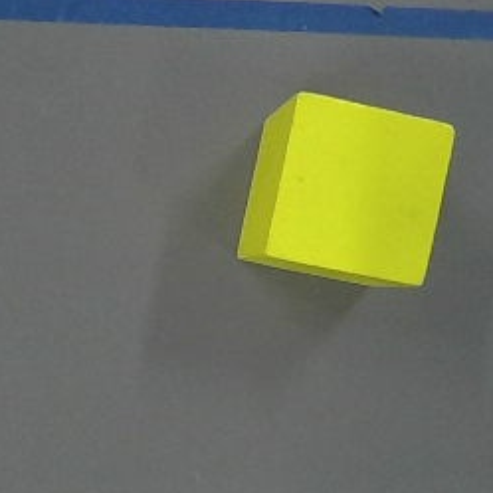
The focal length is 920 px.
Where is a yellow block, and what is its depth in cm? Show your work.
Location: (349, 175)
Edge pixels: (329, 276), (365, 105)
Apparent span = sqrt((365 - 329)^2 + (276 - 105)^2) = 175 px
Real span: about 5.1 cm
Distance = focal length * real span / apparent span = 920 * 5.1 / 175 = 26.8 cm
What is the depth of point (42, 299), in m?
0.312
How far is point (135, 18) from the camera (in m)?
0.309
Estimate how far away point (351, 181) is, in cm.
27.0
